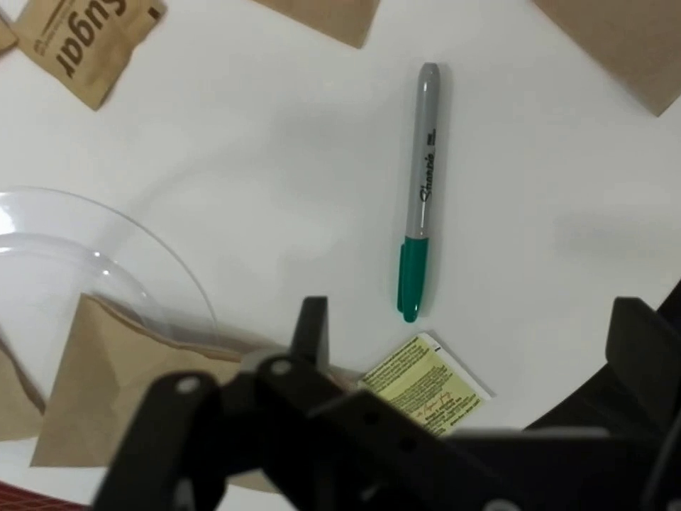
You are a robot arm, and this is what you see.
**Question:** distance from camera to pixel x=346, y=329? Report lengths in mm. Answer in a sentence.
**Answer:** I'd say 301 millimeters.

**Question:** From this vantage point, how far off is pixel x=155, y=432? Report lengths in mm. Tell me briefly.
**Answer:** 96 millimeters, roughly.

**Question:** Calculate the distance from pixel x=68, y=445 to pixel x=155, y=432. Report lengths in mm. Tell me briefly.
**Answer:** Around 260 millimeters, point to point.

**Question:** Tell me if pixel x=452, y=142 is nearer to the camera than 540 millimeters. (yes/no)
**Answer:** yes

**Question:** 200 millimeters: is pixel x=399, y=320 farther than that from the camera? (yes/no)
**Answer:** yes

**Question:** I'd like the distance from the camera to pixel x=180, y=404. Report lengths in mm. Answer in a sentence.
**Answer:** It's 103 millimeters away.

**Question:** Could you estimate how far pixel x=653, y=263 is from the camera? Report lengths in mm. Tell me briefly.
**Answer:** Maybe 281 millimeters.

